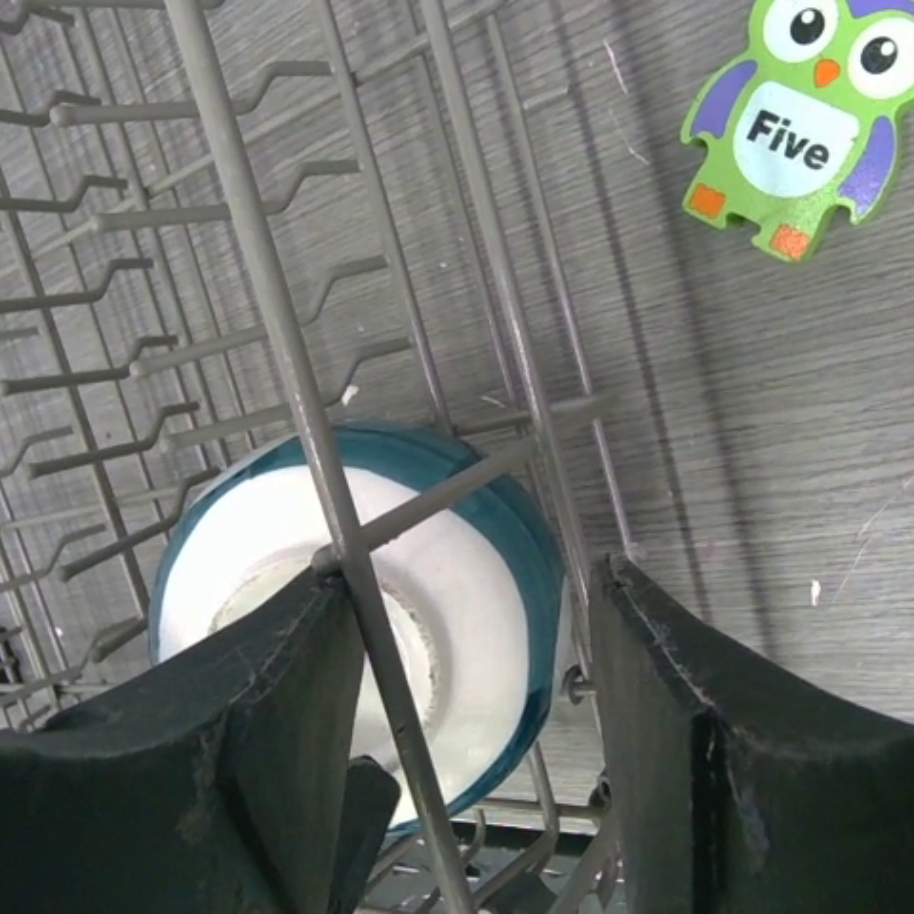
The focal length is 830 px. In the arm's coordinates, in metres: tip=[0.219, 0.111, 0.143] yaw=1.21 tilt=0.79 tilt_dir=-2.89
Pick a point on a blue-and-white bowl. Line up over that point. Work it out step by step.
Blue-and-white bowl: pixel (471, 570)
Where the gripper would land: (694, 430)
Offset right in the picture ~ -0.015 m
Offset up in the picture ~ -0.011 m
Picture right, in the arm's axes = (cos(yaw), sin(yaw)) = (cos(1.21), sin(1.21)) = (0.353, 0.936)
Picture up, in the arm's axes = (-sin(yaw), cos(yaw)) = (-0.936, 0.353)
Move = offset right * picture right + offset up * picture up = -0.015 * (0.353, 0.936) + (-0.011) * (-0.936, 0.353) = (0.005, -0.018) m
Goal = tip + move = (0.219, 0.111) + (0.005, -0.018) = (0.224, 0.093) m
Length of the move = sqrt(0.005**2 + (-0.018)**2) = 0.019 m
Lined up before the move (within 0.02 m)? 0.019 < 0.02, so yes
